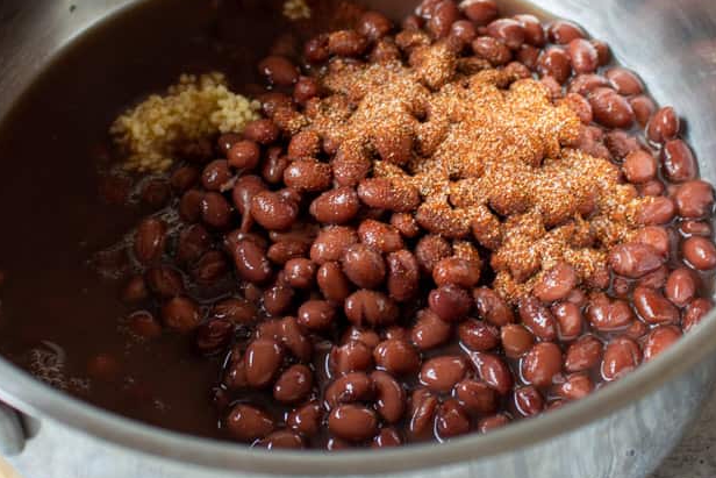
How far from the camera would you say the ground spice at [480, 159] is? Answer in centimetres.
Somewhere near 54.3 cm.
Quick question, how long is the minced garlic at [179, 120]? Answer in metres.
About 0.036 m.
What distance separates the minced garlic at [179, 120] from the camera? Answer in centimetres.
The depth is 55.8 cm.
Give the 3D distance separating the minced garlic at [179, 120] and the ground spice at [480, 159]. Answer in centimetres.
It's about 8.5 cm.
